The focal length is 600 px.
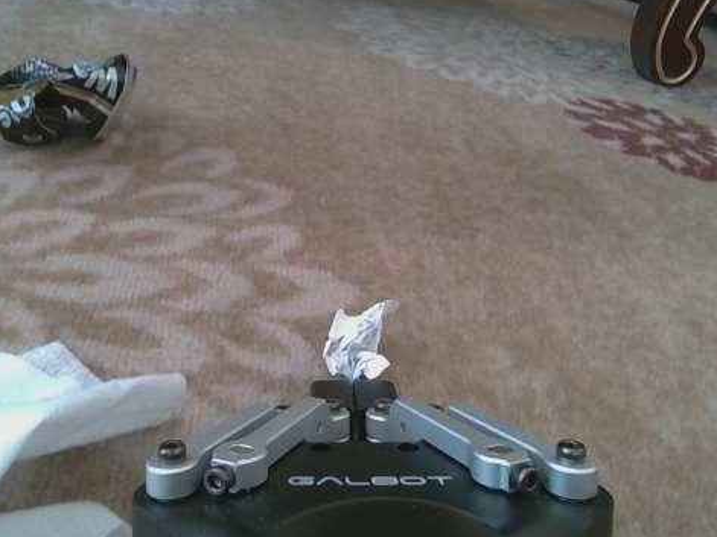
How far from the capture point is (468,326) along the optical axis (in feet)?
0.967

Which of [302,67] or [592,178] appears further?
[302,67]

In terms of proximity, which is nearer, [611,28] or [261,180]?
[261,180]

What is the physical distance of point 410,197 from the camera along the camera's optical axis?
39.9 cm

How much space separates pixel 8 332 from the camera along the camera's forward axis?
22.9 cm

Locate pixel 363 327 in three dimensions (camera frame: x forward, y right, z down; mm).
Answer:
(252, 2, 25)

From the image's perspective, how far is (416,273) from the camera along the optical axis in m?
0.324

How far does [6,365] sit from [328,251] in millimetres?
166

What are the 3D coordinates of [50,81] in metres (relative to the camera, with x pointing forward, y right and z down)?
(0.324, -0.175, -0.107)

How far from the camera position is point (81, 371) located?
0.216 m

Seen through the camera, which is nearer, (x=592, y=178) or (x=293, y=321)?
(x=293, y=321)

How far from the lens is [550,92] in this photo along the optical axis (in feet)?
2.248

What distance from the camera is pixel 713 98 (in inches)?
32.32

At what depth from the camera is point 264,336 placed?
0.258 metres

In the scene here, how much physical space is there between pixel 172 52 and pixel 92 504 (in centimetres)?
48.0

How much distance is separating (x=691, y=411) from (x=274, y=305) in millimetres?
194

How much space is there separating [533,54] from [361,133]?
1.580 feet

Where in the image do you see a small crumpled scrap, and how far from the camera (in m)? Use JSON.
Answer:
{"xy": [358, 335], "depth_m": 0.247}
